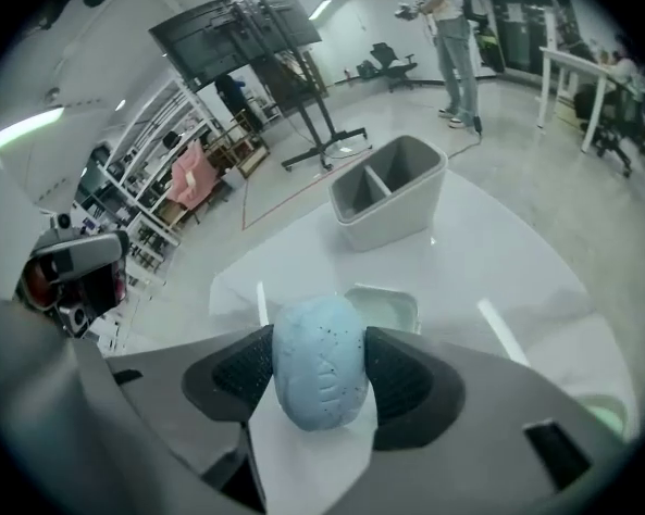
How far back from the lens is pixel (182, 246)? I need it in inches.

78.1 inches.

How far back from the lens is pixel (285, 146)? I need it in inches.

88.1 inches.

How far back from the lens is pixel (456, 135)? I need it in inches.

34.3 inches.

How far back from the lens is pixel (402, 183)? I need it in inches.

8.4 inches.

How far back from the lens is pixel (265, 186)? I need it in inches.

63.5 inches.

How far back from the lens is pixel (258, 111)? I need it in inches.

126.0 inches.

